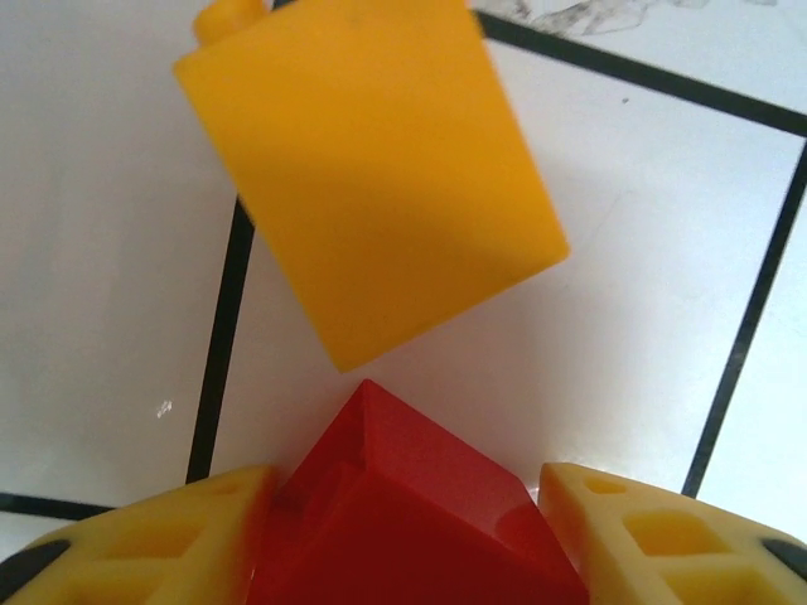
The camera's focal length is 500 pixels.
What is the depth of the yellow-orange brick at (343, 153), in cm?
5.5
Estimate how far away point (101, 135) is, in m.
0.079
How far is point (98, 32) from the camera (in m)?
0.076
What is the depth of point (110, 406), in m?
0.088
